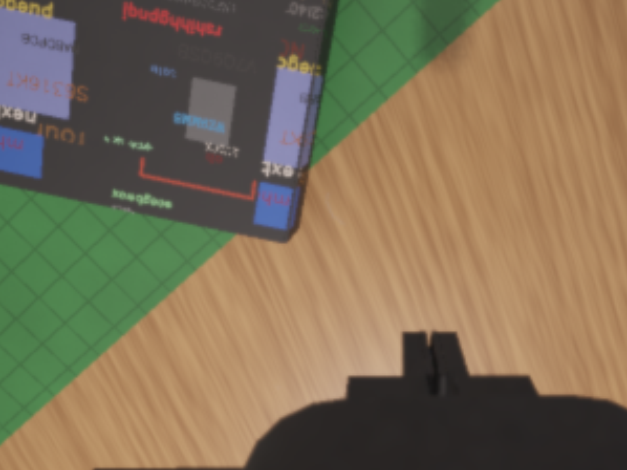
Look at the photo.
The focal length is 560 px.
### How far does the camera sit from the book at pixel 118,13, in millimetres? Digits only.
181

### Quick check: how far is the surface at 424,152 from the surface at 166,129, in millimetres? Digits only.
86

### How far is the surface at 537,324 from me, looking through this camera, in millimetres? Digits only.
206

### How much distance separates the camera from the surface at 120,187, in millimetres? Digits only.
194

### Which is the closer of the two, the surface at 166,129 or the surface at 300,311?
surface at 166,129

